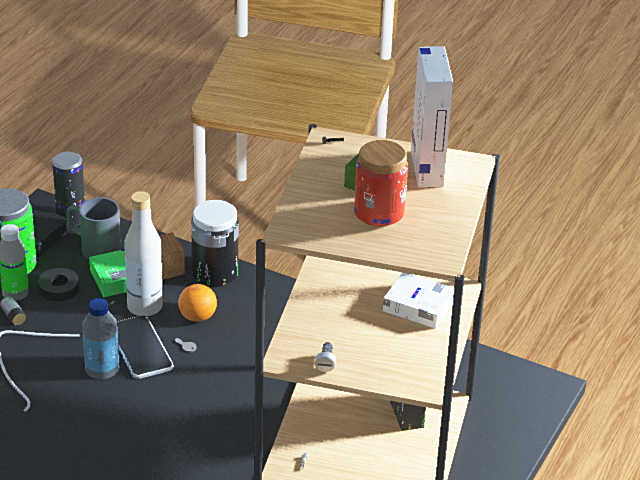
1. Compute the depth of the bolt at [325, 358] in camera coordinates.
2.57 m
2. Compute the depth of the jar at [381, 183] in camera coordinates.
2.42 m
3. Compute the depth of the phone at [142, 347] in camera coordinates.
2.97 m
